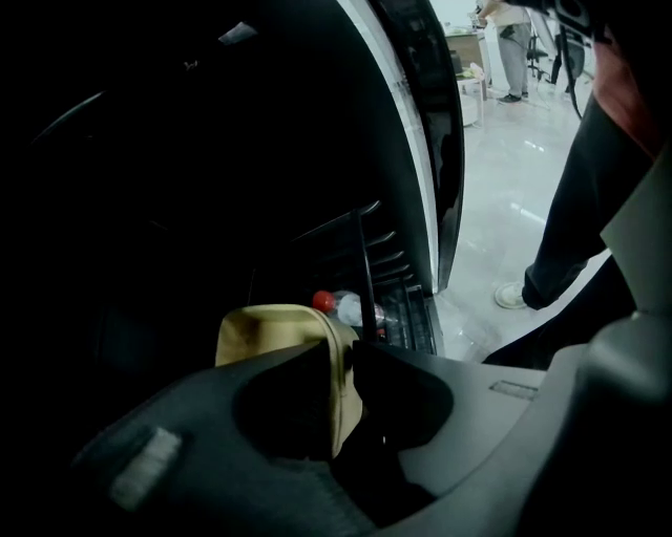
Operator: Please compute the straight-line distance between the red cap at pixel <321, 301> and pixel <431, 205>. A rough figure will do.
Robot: The distance of the red cap at pixel <321, 301> from pixel <431, 205> is about 22 cm.
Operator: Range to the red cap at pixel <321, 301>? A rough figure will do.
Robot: In this image, the depth of the red cap at pixel <321, 301> is roughly 24 cm.
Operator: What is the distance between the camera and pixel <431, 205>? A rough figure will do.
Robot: From the lens, pixel <431, 205> is about 21 cm away.
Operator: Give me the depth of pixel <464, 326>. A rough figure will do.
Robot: The scene depth at pixel <464, 326> is 56 cm.
